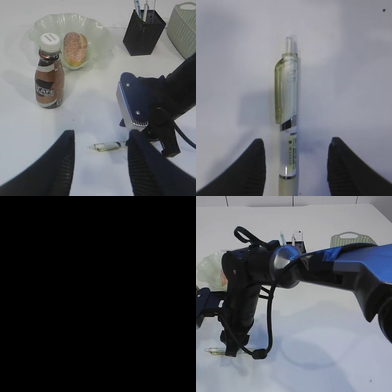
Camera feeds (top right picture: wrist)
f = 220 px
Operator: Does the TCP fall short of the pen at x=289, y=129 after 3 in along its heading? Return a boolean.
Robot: False
